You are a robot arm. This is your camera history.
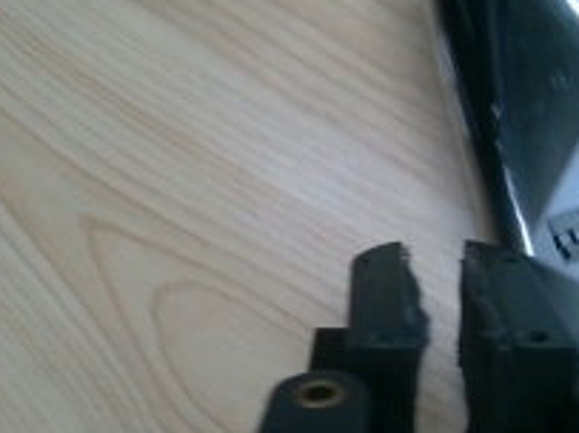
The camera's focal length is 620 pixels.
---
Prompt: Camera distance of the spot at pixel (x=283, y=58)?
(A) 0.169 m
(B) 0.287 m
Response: A

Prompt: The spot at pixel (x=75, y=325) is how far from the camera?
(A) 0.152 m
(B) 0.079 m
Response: A

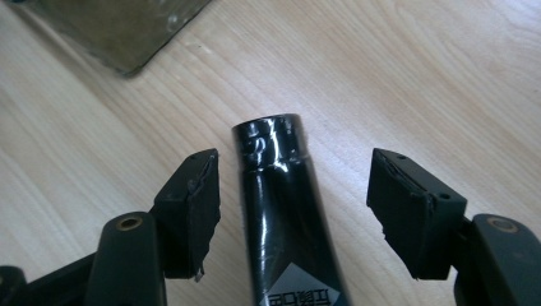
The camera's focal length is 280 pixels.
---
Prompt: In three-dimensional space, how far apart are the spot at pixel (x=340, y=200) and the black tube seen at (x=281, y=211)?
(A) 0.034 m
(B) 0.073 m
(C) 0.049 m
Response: C

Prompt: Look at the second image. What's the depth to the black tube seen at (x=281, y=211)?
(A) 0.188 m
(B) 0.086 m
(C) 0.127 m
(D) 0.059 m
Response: C

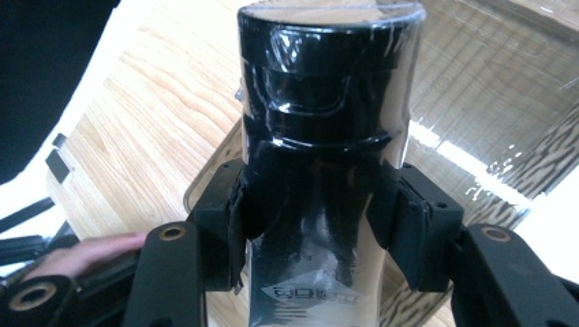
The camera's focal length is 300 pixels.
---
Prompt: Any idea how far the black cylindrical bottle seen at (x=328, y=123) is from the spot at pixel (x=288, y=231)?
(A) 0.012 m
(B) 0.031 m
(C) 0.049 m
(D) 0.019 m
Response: B

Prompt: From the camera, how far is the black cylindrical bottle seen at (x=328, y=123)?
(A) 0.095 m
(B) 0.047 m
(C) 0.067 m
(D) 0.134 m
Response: C

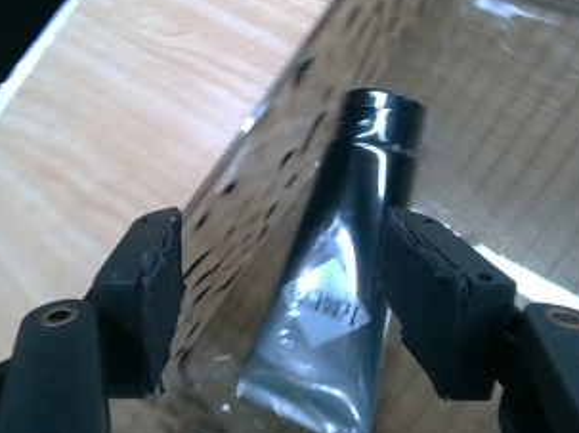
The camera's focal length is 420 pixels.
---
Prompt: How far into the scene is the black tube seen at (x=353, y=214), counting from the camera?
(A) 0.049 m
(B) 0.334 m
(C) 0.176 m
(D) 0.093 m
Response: C

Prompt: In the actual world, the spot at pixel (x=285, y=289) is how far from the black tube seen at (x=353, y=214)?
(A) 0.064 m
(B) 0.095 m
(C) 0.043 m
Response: C

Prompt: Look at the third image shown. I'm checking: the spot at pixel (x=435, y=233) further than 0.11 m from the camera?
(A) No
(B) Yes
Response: A

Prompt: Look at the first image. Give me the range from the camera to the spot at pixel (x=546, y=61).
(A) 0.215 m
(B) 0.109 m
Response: B

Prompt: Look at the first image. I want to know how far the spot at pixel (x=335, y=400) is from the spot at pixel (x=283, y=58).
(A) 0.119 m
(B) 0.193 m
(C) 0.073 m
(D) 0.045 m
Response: A

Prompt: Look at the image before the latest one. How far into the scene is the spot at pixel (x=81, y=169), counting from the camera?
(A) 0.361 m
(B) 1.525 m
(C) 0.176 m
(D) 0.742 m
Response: A

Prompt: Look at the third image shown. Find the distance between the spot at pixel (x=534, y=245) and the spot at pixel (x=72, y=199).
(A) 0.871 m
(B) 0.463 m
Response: B

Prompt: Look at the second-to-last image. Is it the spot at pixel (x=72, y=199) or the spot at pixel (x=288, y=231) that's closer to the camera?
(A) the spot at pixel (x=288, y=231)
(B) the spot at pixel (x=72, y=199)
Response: A

